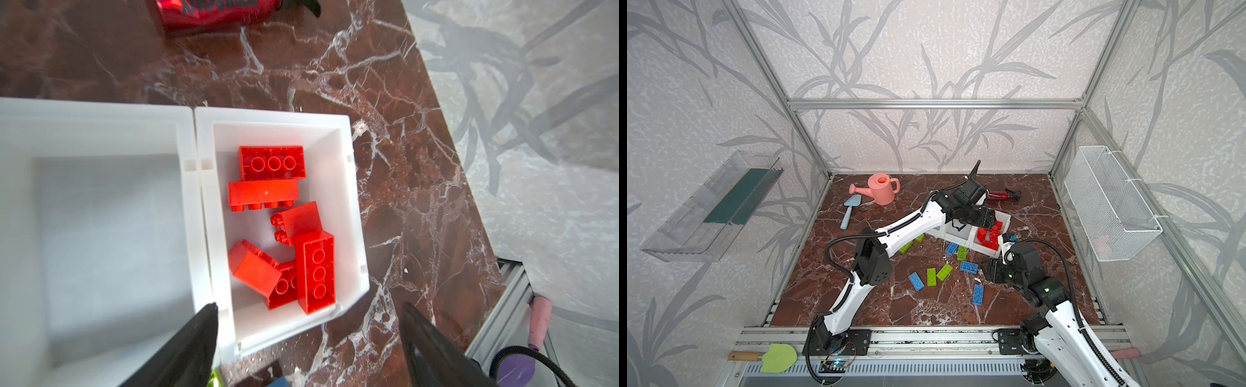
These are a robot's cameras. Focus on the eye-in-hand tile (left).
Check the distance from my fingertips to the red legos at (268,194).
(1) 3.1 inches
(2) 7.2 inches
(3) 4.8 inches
3
